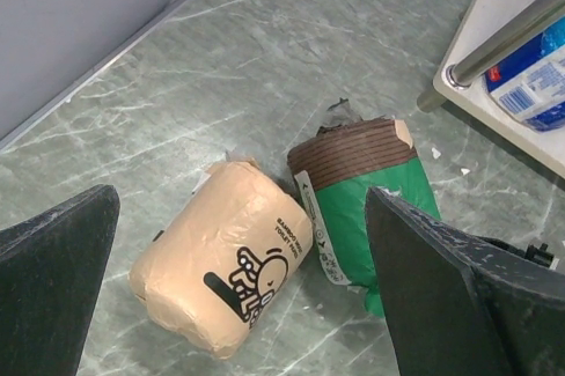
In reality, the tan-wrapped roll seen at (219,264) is 125 millimetres wide.
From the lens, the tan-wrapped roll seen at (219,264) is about 311 millimetres away.
